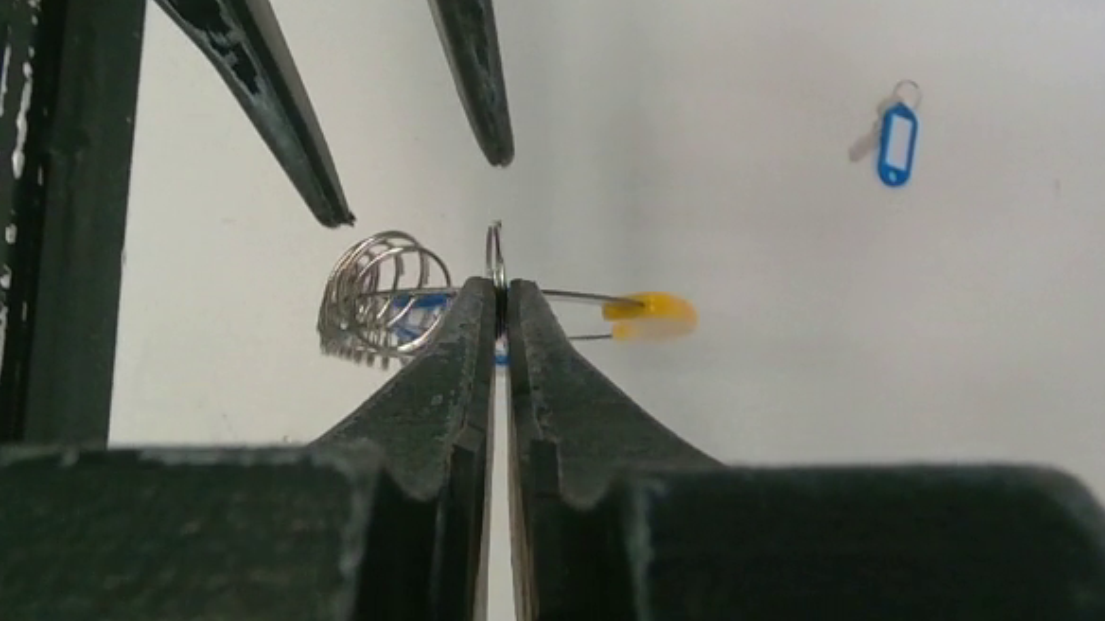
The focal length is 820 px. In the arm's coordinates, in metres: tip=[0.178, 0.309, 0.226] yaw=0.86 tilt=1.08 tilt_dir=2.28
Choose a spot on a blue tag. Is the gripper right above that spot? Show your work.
Blue tag: pixel (895, 144)
Going straight down, the gripper lands at: (364, 318)
Offset right in the image ≈ 0.297 m
Offset up in the image ≈ 0.099 m
Image right, in the arm's axes = (cos(yaw), sin(yaw)) = (cos(0.86), sin(0.86)) = (0.652, 0.758)
Image up, in the arm's axes = (-sin(yaw), cos(yaw)) = (-0.758, 0.652)
Move = offset right * image right + offset up * image up = 0.297 * (0.652, 0.758) + 0.099 * (-0.758, 0.652) = (0.119, 0.290) m
New position = tip + move = (0.178, 0.309) + (0.119, 0.290) = (0.297, 0.599) m
Length of the move = sqrt(0.119^2 + 0.290^2) = 0.313 m
Lined up (within 0.02 m)? 0.313 >= 0.02, so no
